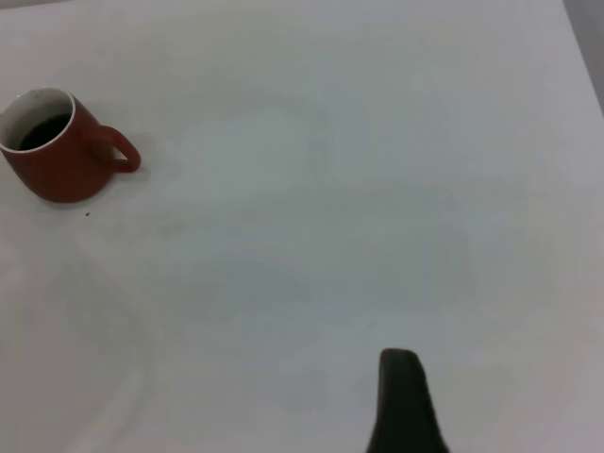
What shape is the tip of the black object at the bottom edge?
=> Narrow and rounded
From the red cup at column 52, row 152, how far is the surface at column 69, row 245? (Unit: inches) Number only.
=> 3.7
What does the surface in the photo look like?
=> It is a smooth, plain, pale grey tabletop.
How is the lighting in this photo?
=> Dim and soft, with faint reflections
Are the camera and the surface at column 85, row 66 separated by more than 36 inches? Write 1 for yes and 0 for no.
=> 0
